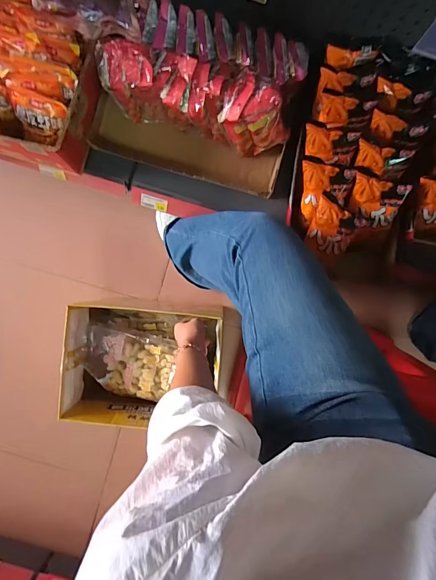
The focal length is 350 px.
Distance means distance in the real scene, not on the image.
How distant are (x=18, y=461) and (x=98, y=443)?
220mm

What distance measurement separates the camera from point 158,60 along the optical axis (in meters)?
0.635

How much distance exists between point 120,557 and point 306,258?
1.286 feet

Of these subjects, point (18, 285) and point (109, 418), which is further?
point (18, 285)

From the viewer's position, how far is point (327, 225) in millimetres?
653

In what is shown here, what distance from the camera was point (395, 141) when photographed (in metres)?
0.634

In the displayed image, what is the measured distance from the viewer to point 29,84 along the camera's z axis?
620mm

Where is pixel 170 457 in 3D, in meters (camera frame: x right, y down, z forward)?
(-0.038, 0.135, 0.287)

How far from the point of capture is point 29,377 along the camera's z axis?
978 millimetres

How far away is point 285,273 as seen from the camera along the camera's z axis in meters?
0.461

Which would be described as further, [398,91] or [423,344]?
[423,344]

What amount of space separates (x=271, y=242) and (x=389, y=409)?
247 millimetres

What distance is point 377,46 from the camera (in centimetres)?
59.8

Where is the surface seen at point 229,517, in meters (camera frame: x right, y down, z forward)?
(0.006, 0.118, 0.184)

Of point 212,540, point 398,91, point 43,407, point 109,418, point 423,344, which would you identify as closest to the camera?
point 212,540

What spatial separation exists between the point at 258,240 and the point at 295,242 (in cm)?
5.1

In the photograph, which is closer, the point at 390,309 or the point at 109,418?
the point at 109,418

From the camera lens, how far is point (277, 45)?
24.70 inches

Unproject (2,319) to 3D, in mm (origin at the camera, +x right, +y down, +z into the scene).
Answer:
(-575, 80, 940)

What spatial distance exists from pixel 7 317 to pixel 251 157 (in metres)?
0.752

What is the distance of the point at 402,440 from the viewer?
34.5 cm

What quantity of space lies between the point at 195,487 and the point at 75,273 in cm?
82.1

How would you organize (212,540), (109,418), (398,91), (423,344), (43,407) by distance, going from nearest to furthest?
1. (212,540)
2. (398,91)
3. (109,418)
4. (423,344)
5. (43,407)
